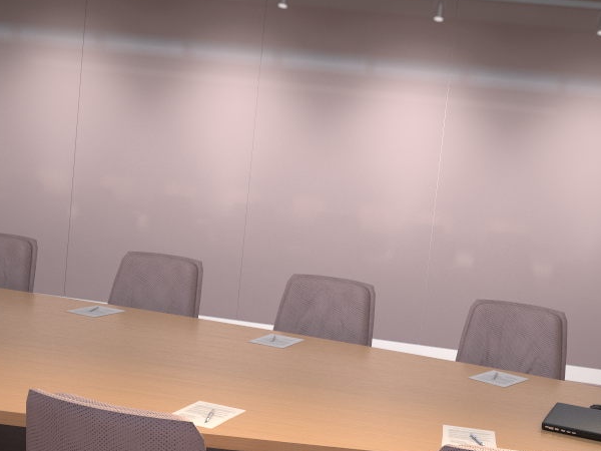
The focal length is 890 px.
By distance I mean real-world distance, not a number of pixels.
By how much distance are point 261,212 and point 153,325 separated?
11.4 feet

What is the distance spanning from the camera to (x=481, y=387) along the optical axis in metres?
3.42

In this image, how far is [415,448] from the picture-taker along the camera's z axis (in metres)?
2.61

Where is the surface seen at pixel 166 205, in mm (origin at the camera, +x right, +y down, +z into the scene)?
(-1125, -164, 7643)

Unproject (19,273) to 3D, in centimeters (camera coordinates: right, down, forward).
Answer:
(-153, 26, 500)

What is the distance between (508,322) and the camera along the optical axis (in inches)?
170

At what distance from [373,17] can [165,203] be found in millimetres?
2328

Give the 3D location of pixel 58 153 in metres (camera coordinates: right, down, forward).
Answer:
(-2.07, -0.61, 7.83)

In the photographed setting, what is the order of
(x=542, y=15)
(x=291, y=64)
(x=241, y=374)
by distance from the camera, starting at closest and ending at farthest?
(x=241, y=374), (x=542, y=15), (x=291, y=64)

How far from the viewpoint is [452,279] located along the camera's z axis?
7131 mm

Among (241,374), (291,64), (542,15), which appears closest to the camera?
(241,374)

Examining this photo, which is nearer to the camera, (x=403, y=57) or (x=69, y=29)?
(x=403, y=57)

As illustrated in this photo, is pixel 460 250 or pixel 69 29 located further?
pixel 69 29

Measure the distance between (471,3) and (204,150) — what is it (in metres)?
2.49

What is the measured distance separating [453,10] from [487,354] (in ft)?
11.8

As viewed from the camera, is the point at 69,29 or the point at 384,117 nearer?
the point at 384,117

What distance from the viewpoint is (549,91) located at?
22.6 feet

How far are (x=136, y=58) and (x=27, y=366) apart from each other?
486 centimetres

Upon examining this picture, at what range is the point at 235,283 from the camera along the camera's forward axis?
754cm

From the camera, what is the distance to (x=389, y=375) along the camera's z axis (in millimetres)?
3490

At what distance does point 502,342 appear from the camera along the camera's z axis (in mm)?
4299

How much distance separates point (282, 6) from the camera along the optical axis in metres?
7.32

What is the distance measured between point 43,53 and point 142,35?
90 cm
